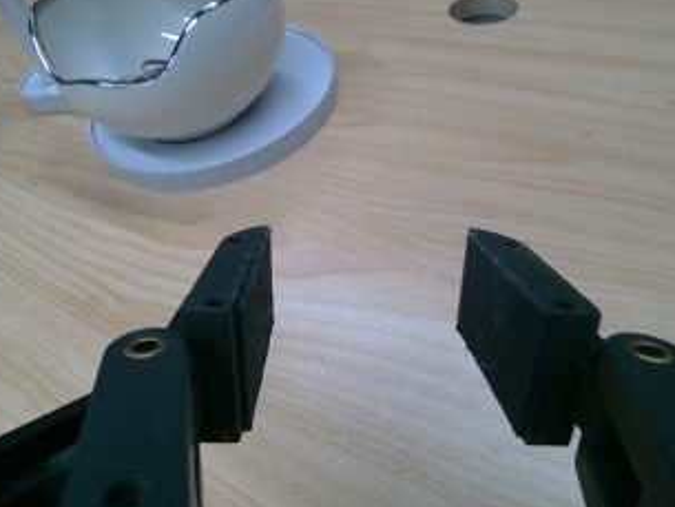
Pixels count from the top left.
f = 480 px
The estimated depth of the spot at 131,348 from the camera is 69 mm.
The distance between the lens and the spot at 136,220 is 272 mm.
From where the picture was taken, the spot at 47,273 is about 256 mm away.
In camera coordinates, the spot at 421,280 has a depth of 219 mm.
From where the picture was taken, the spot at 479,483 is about 166 mm away.
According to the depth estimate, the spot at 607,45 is 308 mm from the camera.
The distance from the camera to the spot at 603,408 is 70 mm.
